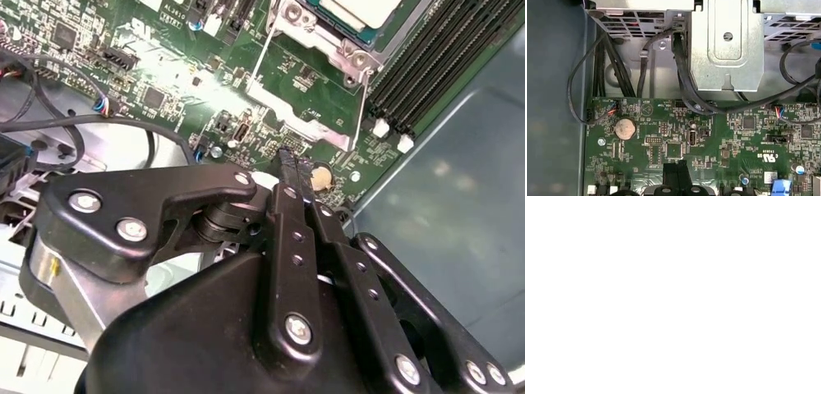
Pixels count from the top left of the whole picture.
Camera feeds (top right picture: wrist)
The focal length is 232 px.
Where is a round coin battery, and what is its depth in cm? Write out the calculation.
Pixel: (624, 128)
Endpoints: (618, 137), (630, 120)
Span in pixels = √((630 − 618)² + (137 − 120)²) = 21 px
Real span ≈ 2.0 cm
Depth = focal length × real span / span in pixels = 232 × 2.0 / 21 = 22.1 cm
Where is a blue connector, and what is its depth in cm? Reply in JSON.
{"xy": [780, 191], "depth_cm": 22.1}
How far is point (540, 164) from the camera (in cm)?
15.3
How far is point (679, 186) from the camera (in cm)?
11.7
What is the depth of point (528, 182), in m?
0.139
